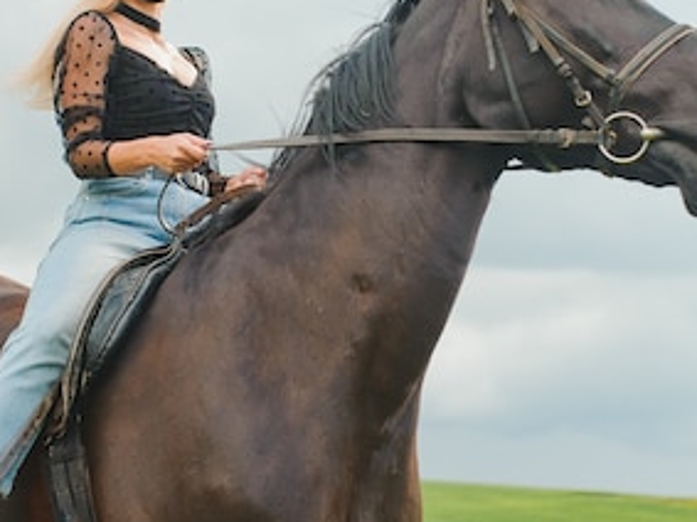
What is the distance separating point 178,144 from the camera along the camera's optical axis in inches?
187

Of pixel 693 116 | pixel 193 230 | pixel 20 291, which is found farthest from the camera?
pixel 20 291

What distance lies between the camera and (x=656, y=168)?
4442 mm

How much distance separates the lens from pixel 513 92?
14.8ft

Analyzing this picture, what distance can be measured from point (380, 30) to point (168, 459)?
64.0 inches

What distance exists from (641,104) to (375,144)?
0.88m

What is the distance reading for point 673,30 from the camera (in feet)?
14.7

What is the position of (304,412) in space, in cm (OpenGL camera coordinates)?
(-14, -49, -457)

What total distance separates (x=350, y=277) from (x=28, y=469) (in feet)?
4.82

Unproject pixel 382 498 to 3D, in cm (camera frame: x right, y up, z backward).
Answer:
(12, -80, -478)

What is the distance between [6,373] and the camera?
16.2 feet

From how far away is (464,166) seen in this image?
4593 millimetres

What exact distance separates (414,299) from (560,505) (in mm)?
34243

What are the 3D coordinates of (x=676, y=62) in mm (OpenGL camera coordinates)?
(1027, 622, -4409)

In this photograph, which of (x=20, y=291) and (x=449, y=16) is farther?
(x=20, y=291)

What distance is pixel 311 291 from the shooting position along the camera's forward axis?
15.3ft

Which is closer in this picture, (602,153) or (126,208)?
(602,153)

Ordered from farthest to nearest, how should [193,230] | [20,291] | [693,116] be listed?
[20,291] → [193,230] → [693,116]

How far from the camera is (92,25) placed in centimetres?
511

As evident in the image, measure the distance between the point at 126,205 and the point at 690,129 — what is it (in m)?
2.14

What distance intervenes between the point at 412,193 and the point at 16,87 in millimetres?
1937

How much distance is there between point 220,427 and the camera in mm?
4602

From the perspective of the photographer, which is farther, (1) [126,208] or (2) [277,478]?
(1) [126,208]
